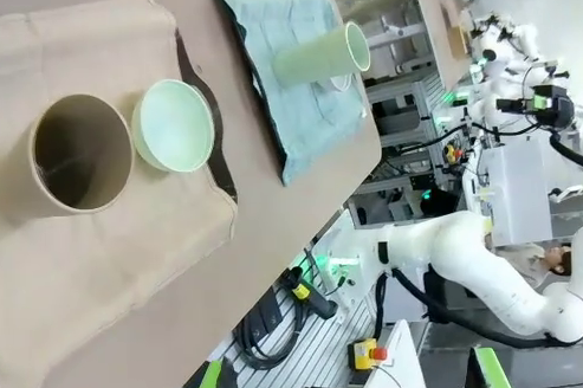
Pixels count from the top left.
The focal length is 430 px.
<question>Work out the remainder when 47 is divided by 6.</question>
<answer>The remainder is 5</answer>
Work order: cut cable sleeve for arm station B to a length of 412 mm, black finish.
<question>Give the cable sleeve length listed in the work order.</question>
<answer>412 mm</answer>
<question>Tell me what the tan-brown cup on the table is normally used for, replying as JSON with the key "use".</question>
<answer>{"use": "holding drinks"}</answer>
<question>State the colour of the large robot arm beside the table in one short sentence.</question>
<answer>The robot arm is white.</answer>
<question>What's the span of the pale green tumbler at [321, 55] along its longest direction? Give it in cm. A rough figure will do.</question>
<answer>17</answer>
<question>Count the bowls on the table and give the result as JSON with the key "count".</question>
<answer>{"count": 1}</answer>
